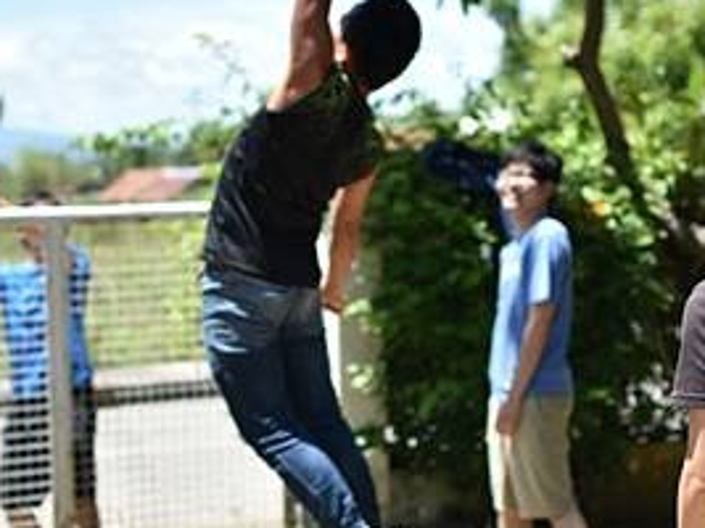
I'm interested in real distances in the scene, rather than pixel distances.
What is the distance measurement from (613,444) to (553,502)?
1.84m

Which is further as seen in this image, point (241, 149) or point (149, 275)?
point (149, 275)

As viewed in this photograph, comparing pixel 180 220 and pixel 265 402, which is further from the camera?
pixel 180 220

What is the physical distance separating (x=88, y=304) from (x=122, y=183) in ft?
145

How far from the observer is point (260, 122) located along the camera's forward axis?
575 cm

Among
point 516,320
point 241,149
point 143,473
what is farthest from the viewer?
point 143,473

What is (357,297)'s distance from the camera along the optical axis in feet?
32.4

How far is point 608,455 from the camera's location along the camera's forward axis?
10.00m

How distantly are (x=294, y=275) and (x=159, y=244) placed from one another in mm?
4099

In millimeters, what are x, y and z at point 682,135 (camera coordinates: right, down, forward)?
(1894, -734, 11365)

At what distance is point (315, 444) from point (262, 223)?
693 mm

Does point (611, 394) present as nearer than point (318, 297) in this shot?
No

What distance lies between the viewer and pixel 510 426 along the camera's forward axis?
820 cm

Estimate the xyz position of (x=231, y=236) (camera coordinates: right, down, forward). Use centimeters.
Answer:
(-36, -8, 587)

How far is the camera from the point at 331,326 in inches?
392

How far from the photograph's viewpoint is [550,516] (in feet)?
26.9

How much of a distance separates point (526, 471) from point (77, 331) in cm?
248

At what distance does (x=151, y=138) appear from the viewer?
11124 mm

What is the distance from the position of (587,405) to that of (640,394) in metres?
0.69

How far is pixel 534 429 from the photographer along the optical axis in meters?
8.27

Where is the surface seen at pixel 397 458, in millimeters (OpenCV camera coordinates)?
(228, 985, 9967)

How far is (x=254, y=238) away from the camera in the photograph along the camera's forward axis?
5.82 meters

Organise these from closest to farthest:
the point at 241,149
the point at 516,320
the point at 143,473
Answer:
1. the point at 241,149
2. the point at 516,320
3. the point at 143,473
